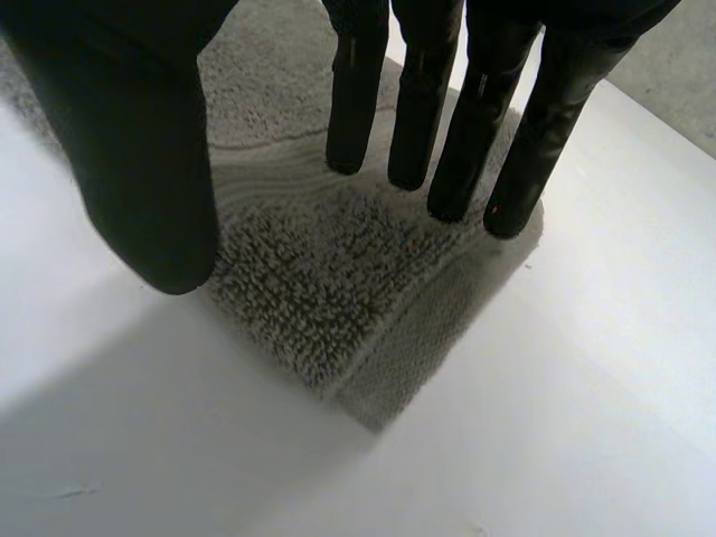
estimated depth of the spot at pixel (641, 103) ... 58.8 cm
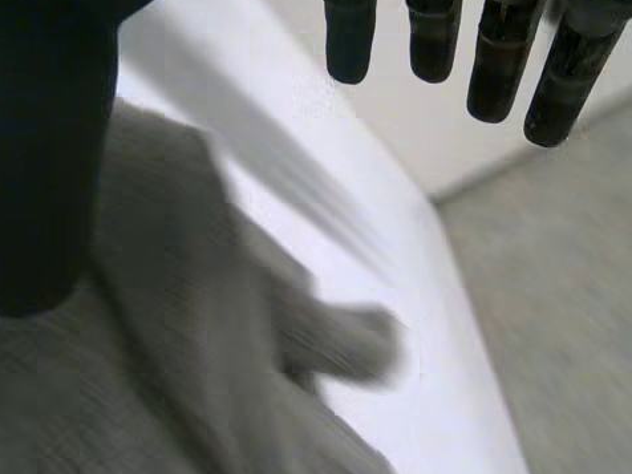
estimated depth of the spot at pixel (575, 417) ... 64.4 cm
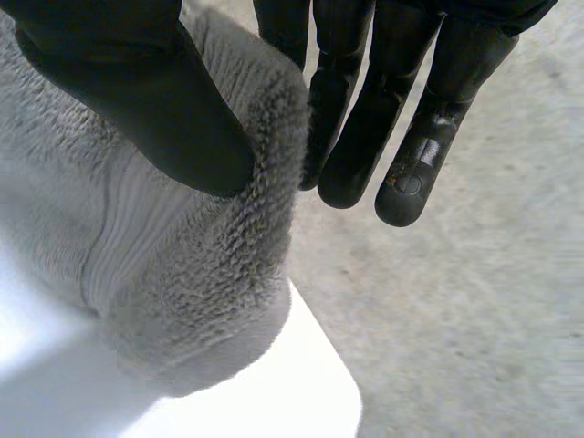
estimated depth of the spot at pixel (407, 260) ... 65.9 cm
